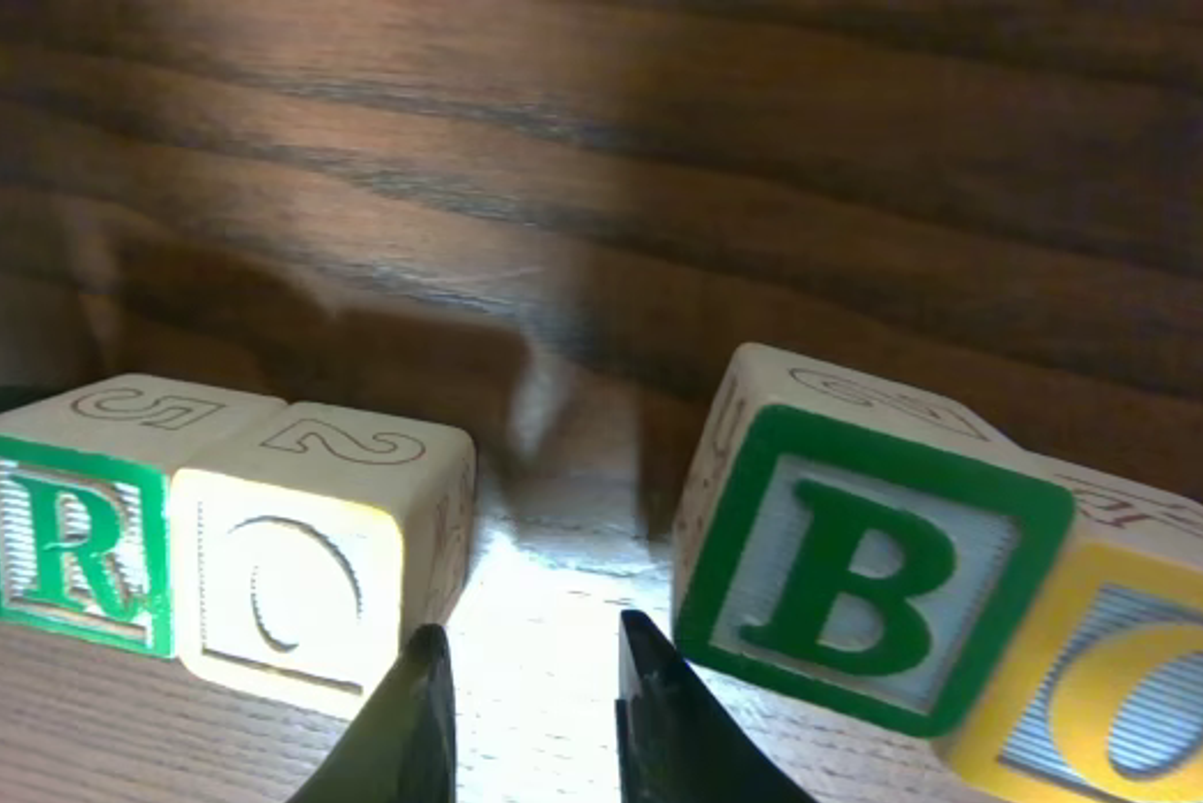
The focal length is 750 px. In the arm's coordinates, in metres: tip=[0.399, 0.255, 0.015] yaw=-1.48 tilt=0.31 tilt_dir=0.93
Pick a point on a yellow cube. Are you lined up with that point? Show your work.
Yellow cube: pixel (1105, 735)
Spot straight below the gripper: (544, 604)
Offset right in the image: about 0.062 m
Offset up in the image: about 0.008 m (as if seen from straight overhead; perspective puts the point's pixel below the landing spot)
Image right, in the arm's axes = (cos(yaw), sin(yaw)) = (cos(-1.48), sin(-1.48)) = (0.091, -0.996)
Image up, in the arm's axes = (-sin(yaw), cos(yaw)) = (0.996, 0.091)
Move = offset right * image right + offset up * image up = 0.062 * (0.091, -0.996) + 0.008 * (0.996, 0.091) = (0.014, -0.061) m
Goal = tip + move = (0.399, 0.255) + (0.014, -0.061) = (0.413, 0.194) m
Length of the move = sqrt(0.014^2 + (-0.061)^2) = 0.063 m
Lined up (within 0.02 m)? 0.063 >= 0.02, so no
